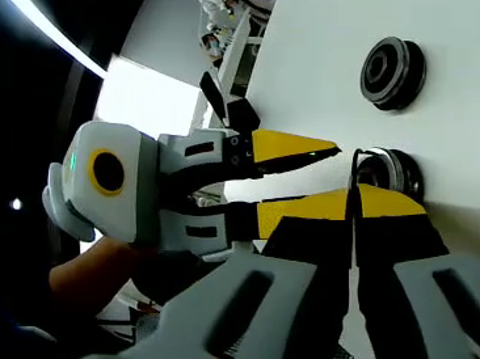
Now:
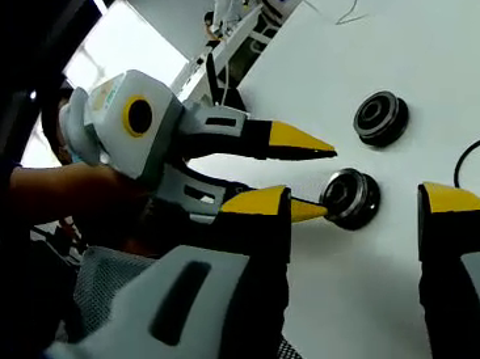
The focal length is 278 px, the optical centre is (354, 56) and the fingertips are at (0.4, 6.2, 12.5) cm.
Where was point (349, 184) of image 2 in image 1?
[377, 169]
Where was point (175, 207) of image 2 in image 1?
[187, 254]
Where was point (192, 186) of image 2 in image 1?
[193, 225]
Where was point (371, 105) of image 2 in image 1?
[375, 60]
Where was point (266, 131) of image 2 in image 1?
[249, 147]
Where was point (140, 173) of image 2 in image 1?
[135, 232]
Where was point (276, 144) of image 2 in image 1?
[263, 159]
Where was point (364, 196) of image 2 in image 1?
[401, 179]
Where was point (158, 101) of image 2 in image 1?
[123, 148]
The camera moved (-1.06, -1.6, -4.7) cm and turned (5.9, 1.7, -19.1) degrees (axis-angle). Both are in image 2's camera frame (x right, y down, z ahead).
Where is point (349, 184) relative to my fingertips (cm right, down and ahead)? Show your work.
Same point in image 1: (377, 169)
Lens distortion: large, but it has little effect on this depth
With the camera's turn undone = (377, 169) rotated by (-5.9, -1.7, 19.1) degrees = (325, 203)
Disparity in x = 325 - 349 = -24 px
Pixels from centre = 325 - 354 = -29 px
Depth = (focal length * move right - pixels from centre * move ahead) / disparity = (278 * (-1.06) - (-29) * (-4.7)) / (-24) = (-294.68 - 136.3) / (-24) = -430.98 / (-24) = 18.0 cm
Right of the camera ~ -0.3 cm
Down from the camera ~ 8.9 cm
From the fingertips = (right, down, depth) - fingertips = (-0.3, 8.9, 18.0) - (0.4, 6.2, 12.5) = (-0.7, 2.7, 5.5) cm
If I closed now, would that point be between the fingertips? no
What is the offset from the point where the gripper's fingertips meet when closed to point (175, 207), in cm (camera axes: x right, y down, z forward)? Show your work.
Same point in image 1: (187, 254)
Lens distortion: too large to triangulate
Depth by eye ~ 14.4 cm
Right of the camera ~ -12.6 cm
Down from the camera ~ 10.7 cm
From the fingertips = (right, down, depth) - fingertips = (-12.6, 10.7, 14.4) - (0.4, 6.2, 12.5) = (-13.0, 4.5, 1.9) cm
If I closed now, would that point be between the fingertips? no
